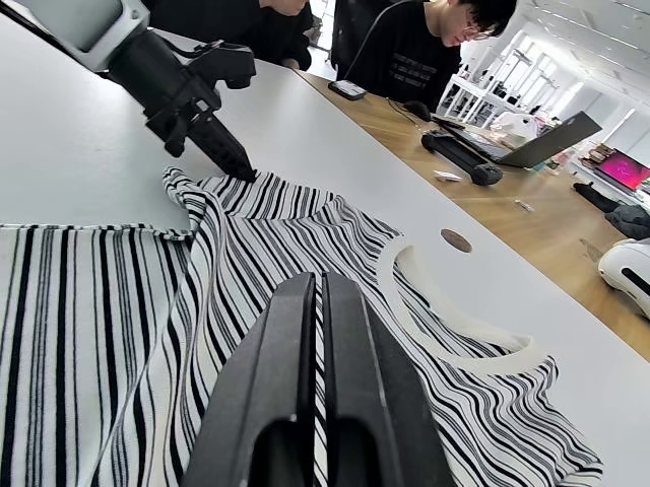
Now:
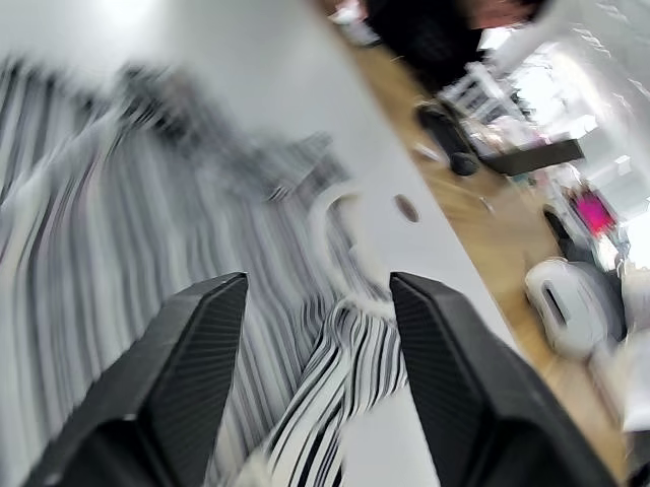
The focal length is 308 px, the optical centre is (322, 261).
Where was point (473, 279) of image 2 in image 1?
[552, 291]
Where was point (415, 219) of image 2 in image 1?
[469, 248]
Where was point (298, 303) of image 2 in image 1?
hidden
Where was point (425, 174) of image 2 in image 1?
[454, 197]
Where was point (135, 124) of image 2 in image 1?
moved
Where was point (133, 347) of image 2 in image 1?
on the gripper
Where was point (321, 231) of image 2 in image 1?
[395, 298]
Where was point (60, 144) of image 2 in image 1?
[154, 303]
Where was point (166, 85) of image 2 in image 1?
moved
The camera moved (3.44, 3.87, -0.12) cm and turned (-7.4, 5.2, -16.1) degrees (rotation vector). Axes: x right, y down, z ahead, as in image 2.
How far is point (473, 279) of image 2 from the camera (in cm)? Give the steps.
Same point in image 1: (552, 291)
Lens distortion: small
Without the rotation = (552, 291) rotated by (7.4, -5.2, 16.1) degrees = (498, 305)
Parallax in y = 305 - 279 = 26 px
Pixels from centre = 305 - 261 = 44 px
Depth = (focal length * move down - pixels from centre * move ahead) / parallax = (308 * 3.87 - 44 * (-0.12)) / 26 = (1191.96 - (-5.28)) / 26 = 1197.24 / 26 = 46.0 cm
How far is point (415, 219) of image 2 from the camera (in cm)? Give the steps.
Same point in image 1: (469, 248)
Lens distortion: small
Without the rotation = (469, 248) rotated by (7.4, -5.2, 16.1) degrees = (440, 246)
Parallax in y = 246 - 219 = 27 px
Pixels from centre = 246 - 261 = -15 px
Depth = (focal length * move down - pixels from centre * move ahead) / parallax = (308 * 3.87 - (-15) * (-0.12)) / 27 = (1191.96 - 1.8) / 27 = 1190.16 / 27 = 44.1 cm
